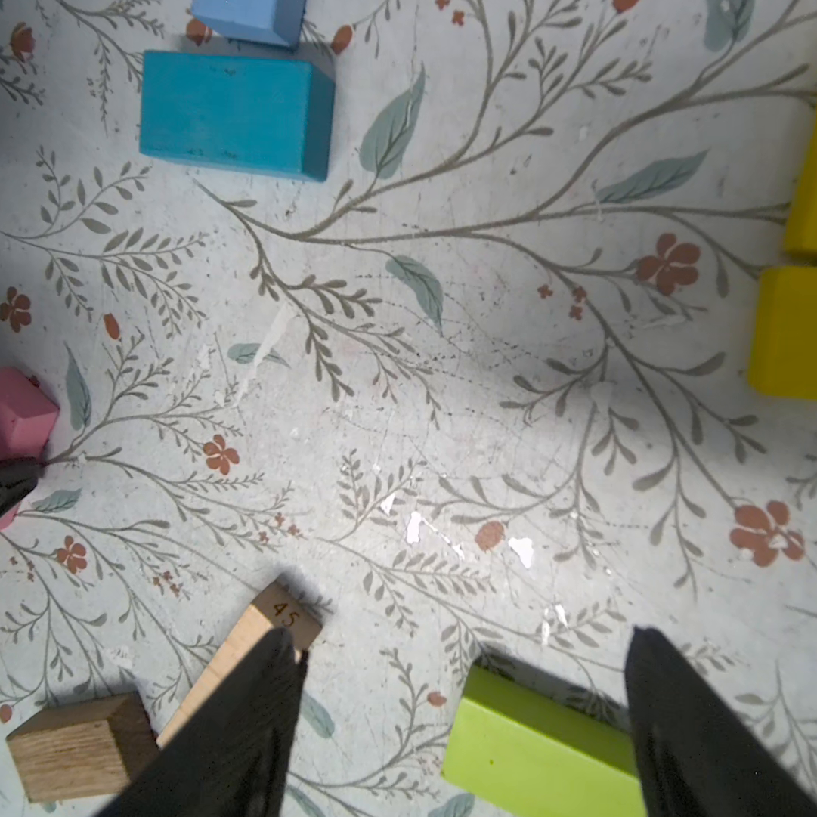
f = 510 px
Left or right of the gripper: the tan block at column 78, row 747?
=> Left
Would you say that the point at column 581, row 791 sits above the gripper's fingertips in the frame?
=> No
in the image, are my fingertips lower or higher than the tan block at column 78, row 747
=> Higher
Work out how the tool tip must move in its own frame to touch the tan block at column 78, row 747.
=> 6.2 in to the left, 5.1 in down and 2.1 in forward
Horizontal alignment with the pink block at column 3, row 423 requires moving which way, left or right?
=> Left
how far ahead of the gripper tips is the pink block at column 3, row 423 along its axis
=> About 3.7 in
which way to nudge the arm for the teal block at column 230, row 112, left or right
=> Left
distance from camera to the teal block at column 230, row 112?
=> About 6.1 in
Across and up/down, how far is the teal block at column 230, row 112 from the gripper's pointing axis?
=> 2.9 in to the left and 3.3 in up
